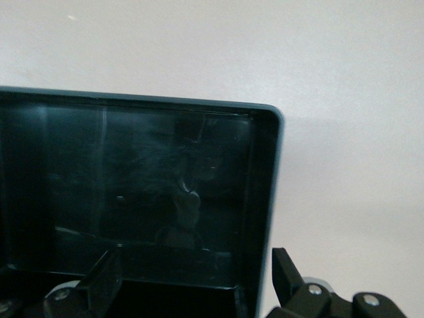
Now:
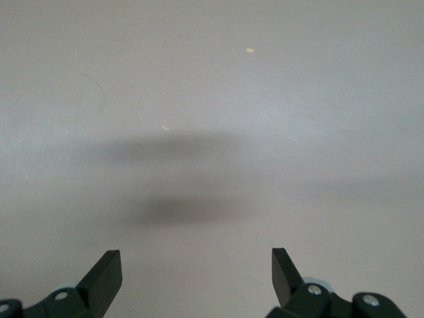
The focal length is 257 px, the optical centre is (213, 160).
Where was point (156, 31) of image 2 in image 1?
out of view
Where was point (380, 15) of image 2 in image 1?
out of view
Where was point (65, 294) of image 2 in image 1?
on the gripper
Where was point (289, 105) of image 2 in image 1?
[228, 17]
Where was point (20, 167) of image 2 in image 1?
out of view
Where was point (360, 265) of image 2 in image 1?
[277, 219]
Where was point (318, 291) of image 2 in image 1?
on the gripper
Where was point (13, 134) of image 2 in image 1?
out of view
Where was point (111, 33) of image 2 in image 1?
out of view
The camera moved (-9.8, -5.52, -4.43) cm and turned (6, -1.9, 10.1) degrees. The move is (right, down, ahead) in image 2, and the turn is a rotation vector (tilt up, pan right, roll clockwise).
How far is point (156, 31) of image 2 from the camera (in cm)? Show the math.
Match in image 1: out of view, so can't triangulate
Estimated depth ≈ 33.3 cm
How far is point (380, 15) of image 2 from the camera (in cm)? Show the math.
Match in image 1: out of view, so can't triangulate
Estimated depth ≈ 31.7 cm
